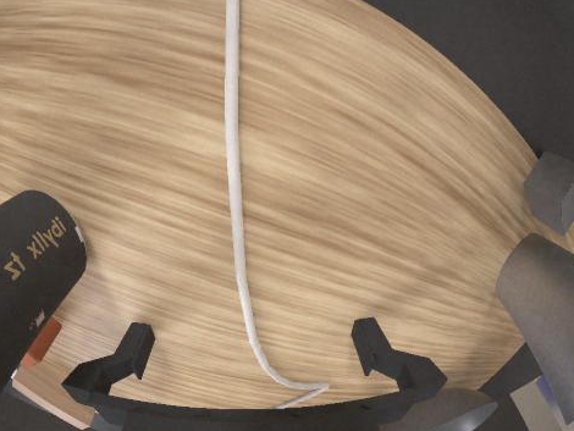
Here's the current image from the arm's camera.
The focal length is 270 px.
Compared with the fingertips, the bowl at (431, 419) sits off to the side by 0.135 m to the right.
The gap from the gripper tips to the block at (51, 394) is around 0.191 m.
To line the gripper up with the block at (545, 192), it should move 0.152 m to the right and 0.090 m up.
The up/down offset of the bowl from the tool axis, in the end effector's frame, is 0.080 m down.
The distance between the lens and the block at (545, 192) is 0.078 m.
